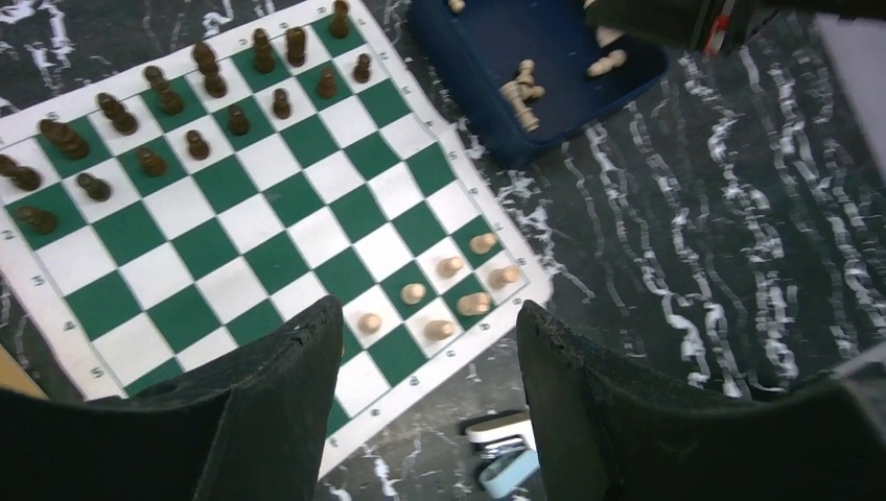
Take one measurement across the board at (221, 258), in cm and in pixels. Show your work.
Real size ≈ 33.7 cm
Edges: (58, 362), (443, 119)
Apparent size = sqrt((443 - 58)^2 + (362 - 119)^2) = 455 px
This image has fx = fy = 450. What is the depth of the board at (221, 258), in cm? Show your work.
Distance from the camera = focal length * real size / apparent size = 450 * 33.7 / 455 = 33.3 cm
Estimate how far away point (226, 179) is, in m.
0.344
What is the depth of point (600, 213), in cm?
43.2
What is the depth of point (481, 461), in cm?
35.7
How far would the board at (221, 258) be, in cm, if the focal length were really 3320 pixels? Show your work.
Distance from the camera = focal length * real size / apparent size = 3320 * 33.7 / 455 = 245.9 cm
